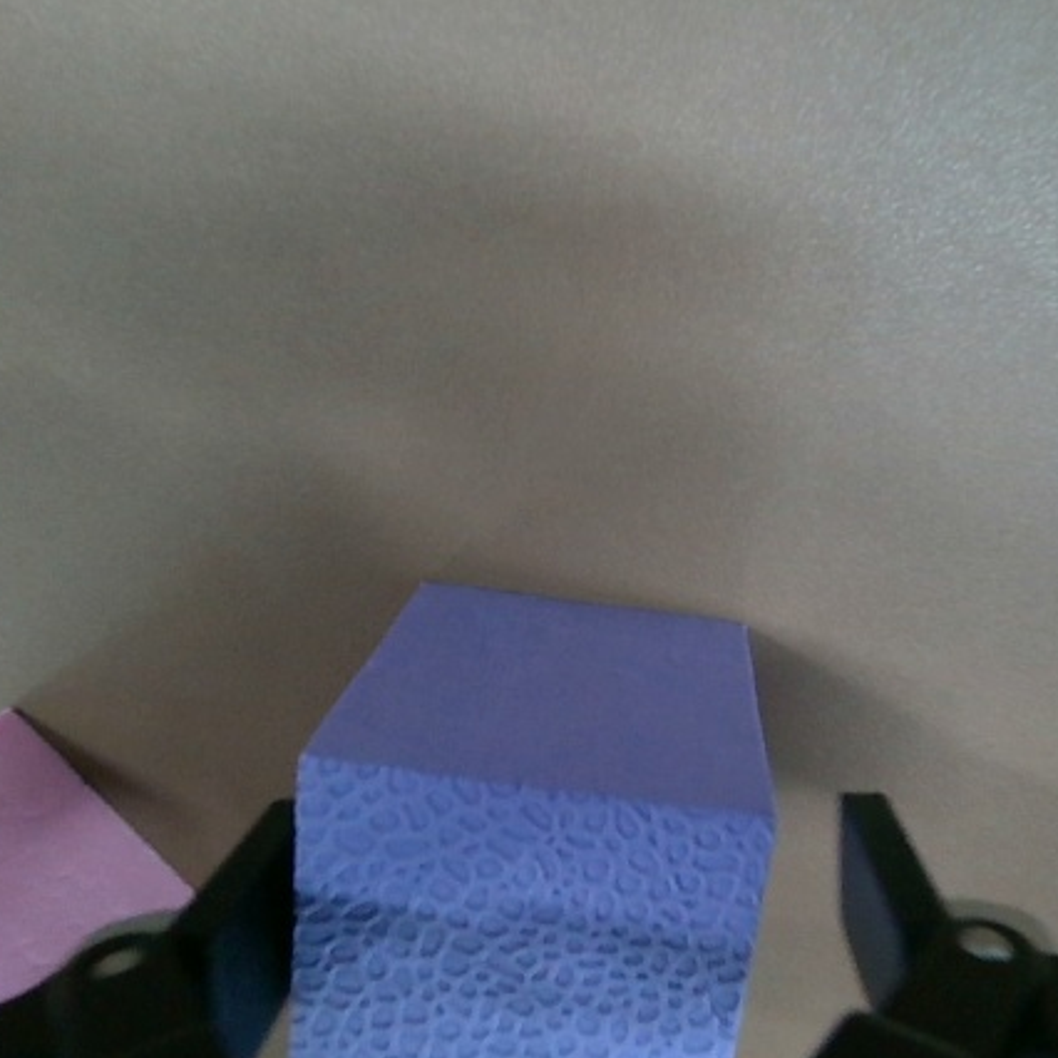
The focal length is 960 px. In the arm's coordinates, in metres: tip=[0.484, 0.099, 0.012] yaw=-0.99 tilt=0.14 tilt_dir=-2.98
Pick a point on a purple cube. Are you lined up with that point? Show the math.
Purple cube: pixel (542, 830)
Going straight down, the gripper lands at: (581, 820)
Error right in the image ~ 0.000 m
Error up in the image ~ 0.024 m
Image right, in the arm's axes = (cos(yaw), sin(yaw)) = (cos(-0.99), sin(-0.99)) = (0.549, -0.836)
Image up, in the arm's axes = (-sin(yaw), cos(yaw)) = (0.836, 0.549)
Move = error right * image right + error up * image up = 0.000 * (0.549, -0.836) + 0.024 * (0.836, 0.549) = (0.020, 0.013) m
Goal = tip + move = (0.484, 0.099) + (0.020, 0.013) = (0.504, 0.112) m
Distance to move = sqrt(0.020**2 + 0.013**2) = 0.024 m
Lined up (within 0.02 m)? 0.024 >= 0.02, so no
